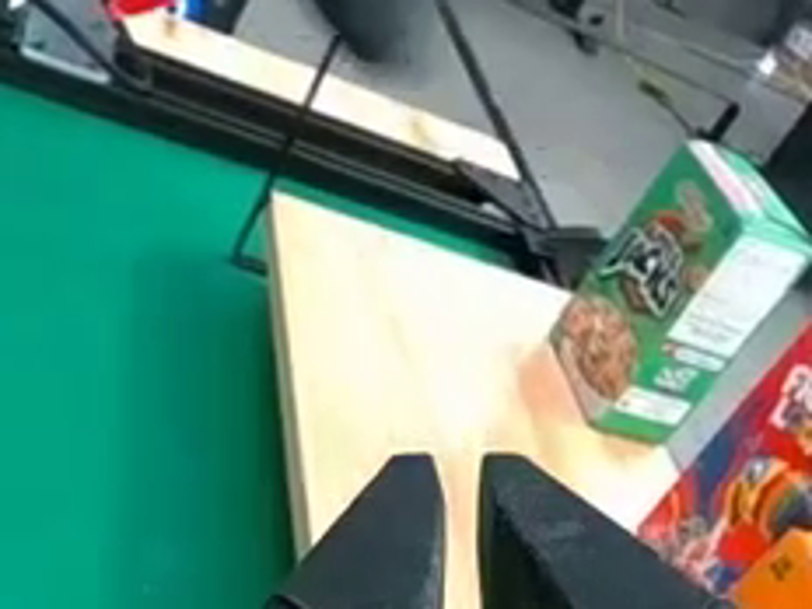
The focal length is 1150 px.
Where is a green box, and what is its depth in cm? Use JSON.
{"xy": [708, 257], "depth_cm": 47.8}
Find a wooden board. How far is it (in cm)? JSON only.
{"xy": [421, 369], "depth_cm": 50.4}
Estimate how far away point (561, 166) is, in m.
3.330
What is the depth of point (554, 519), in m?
0.089
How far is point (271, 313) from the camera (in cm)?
50.9
